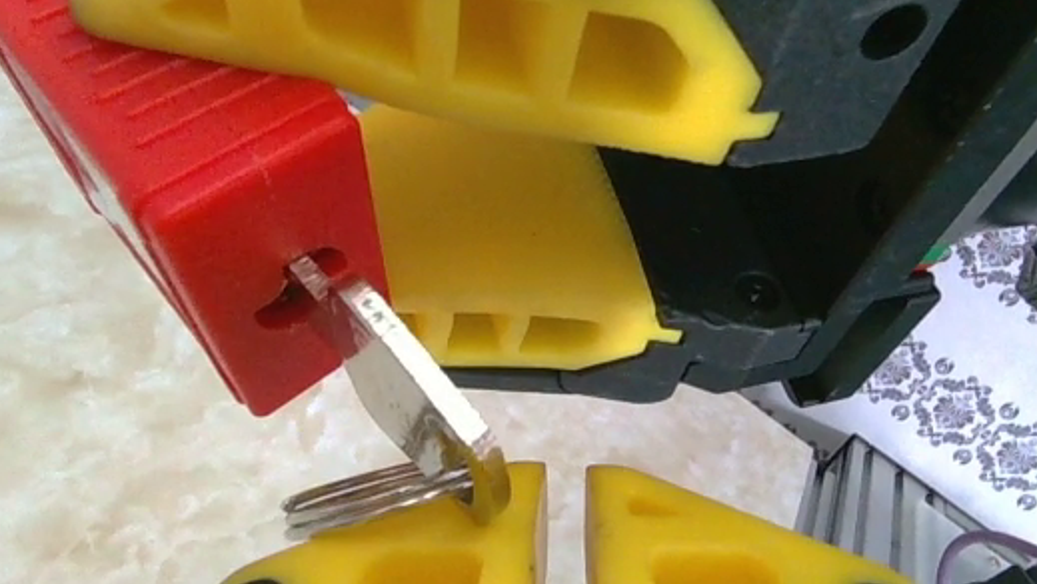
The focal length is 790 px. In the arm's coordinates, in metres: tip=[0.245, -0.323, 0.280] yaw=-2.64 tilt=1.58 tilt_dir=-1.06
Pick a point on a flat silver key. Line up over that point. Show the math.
Flat silver key: at (400, 389)
Going straight down, the gripper lands at: (568, 501)
Gap right in the picture: about -0.025 m
Gap up in the picture: about -0.012 m, ignoring height (the point only appears above the landing spot because of the viewpoint)
Picture right, in the arm's axes = (cos(yaw), sin(yaw)) = (cos(-2.64), sin(-2.64)) = (-0.877, -0.481)
Picture up, in the arm's axes = (-sin(yaw), cos(yaw)) = (0.481, -0.877)
Move = gap right * picture right + gap up * picture up = -0.025 * (-0.877, -0.481) + (-0.012) * (0.481, -0.877) = (0.016, 0.023) m
Target = tip + move = (0.245, -0.323) + (0.016, 0.023) = (0.261, -0.300) m
Length of the move = sqrt(0.016^2 + 0.023^2) = 0.028 m
Already lined up (within 0.02 m)? 0.028 >= 0.02, so no
